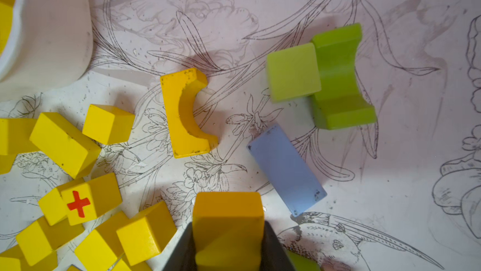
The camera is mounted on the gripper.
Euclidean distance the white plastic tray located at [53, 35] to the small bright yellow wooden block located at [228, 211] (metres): 0.163
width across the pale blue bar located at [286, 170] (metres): 0.029
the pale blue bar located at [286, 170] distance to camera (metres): 0.138
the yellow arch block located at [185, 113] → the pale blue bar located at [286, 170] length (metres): 0.087
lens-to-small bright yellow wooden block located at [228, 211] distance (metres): 0.080
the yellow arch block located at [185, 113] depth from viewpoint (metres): 0.147
